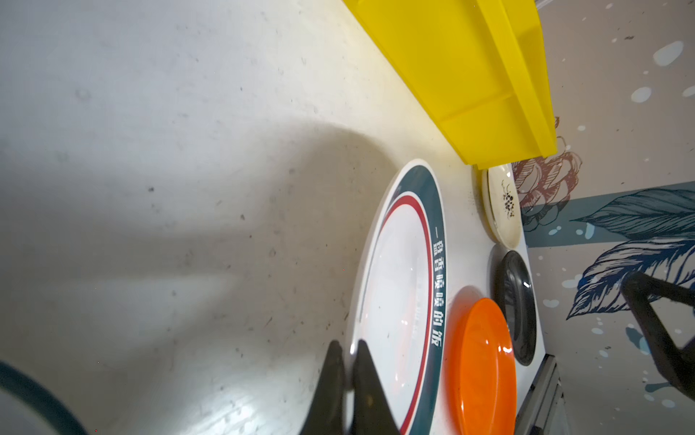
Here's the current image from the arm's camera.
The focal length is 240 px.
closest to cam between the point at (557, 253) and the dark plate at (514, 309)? The closer one is the dark plate at (514, 309).
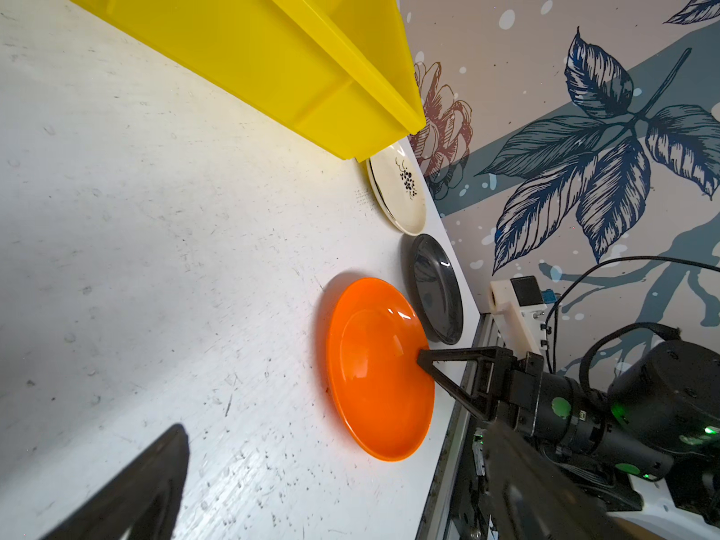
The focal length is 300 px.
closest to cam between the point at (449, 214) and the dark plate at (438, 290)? The closer one is the dark plate at (438, 290).
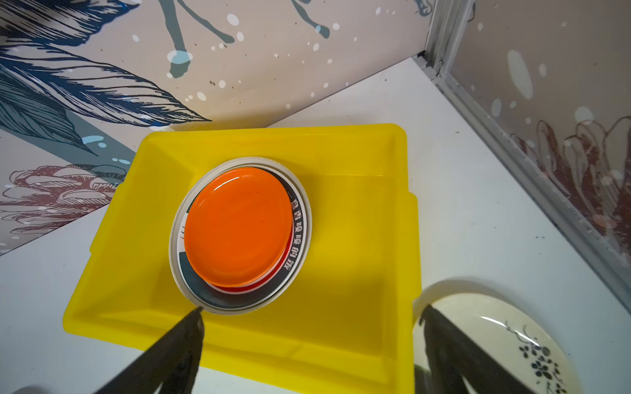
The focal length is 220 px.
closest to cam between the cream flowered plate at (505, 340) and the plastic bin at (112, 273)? The closer one is the cream flowered plate.
